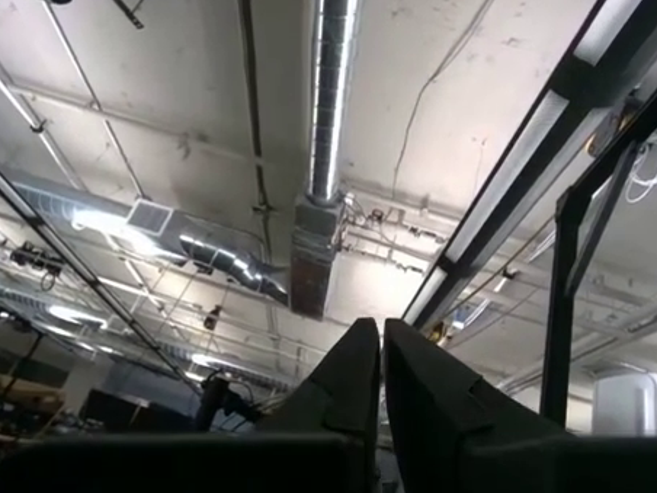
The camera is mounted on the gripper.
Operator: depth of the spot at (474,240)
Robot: approximately 198.0 centimetres
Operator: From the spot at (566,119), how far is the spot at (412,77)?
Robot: approximately 98.2 centimetres
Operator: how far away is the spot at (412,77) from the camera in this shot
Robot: approximately 205.9 centimetres
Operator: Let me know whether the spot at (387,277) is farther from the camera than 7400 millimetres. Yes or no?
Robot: no
